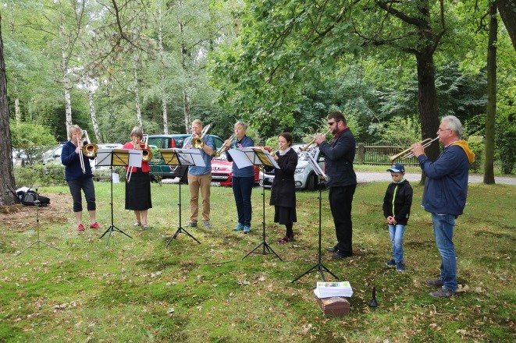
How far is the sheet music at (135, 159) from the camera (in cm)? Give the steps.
Edges: (134, 149), (134, 167)
Physical span ~ 29.8 cm
Span in the image = 167 - 149 = 18 px
Focal length ~ 370 px
Depth = focal length * physical span / span in the image = 370 * 29.8 / 18 = 612.6 cm
